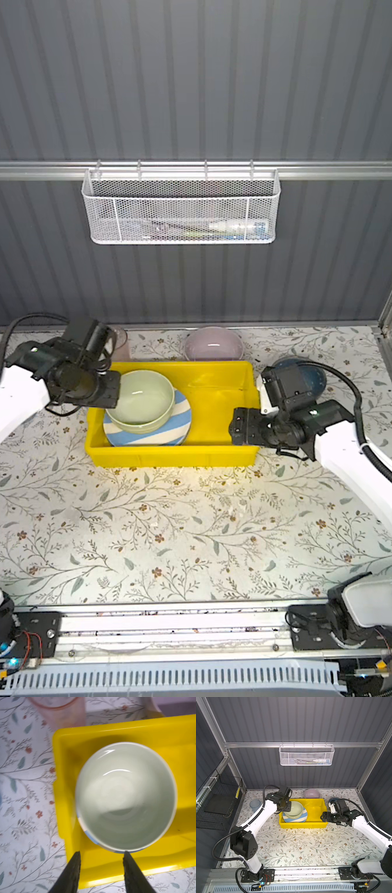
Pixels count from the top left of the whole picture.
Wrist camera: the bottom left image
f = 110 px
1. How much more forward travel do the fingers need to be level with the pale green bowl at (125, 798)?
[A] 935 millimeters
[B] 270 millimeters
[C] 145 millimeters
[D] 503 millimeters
[C] 145 millimeters
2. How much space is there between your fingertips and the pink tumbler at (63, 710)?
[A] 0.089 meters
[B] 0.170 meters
[B] 0.170 meters
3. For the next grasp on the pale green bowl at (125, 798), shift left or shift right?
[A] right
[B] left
[A] right
